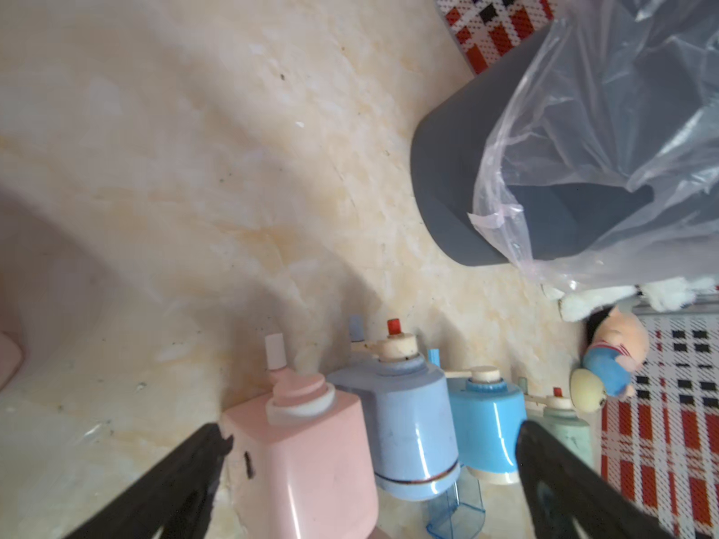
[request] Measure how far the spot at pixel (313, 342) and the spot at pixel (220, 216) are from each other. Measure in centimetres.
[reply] I get 10.6 centimetres.
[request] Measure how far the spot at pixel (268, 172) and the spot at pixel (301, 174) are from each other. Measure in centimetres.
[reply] I get 2.9 centimetres.
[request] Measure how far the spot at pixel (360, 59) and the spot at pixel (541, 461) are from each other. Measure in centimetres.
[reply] I get 33.8 centimetres.
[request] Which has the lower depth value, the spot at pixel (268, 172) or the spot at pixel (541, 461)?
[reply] It looks like the spot at pixel (541, 461) is nearer.
